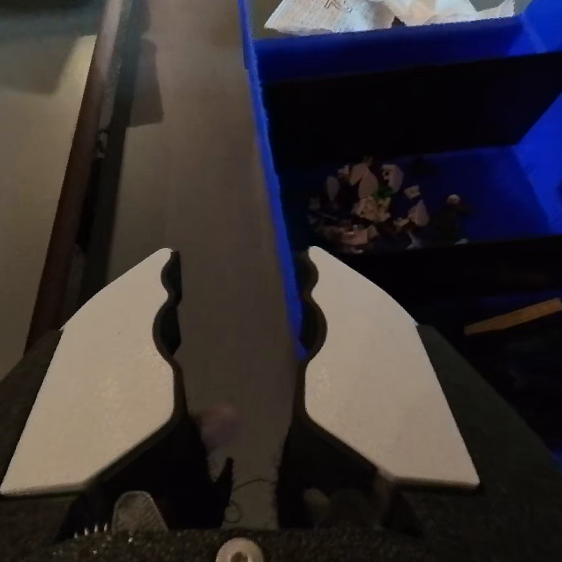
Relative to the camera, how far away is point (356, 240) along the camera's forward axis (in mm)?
271

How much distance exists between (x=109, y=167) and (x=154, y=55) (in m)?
0.128

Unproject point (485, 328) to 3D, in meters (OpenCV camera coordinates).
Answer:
(0.116, 0.027, 0.250)

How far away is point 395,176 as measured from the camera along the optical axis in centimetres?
29.4

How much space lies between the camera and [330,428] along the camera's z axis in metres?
0.071

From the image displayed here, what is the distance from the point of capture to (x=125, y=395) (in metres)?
0.074

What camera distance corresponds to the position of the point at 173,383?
0.078 metres

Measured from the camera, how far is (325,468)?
72mm

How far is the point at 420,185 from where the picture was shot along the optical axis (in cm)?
30.3

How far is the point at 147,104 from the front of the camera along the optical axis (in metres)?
0.324

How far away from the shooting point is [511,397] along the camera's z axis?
0.773 ft

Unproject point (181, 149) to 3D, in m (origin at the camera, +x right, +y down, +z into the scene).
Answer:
(-0.078, -0.101, 0.307)

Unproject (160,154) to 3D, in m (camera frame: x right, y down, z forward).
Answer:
(-0.093, -0.096, 0.303)
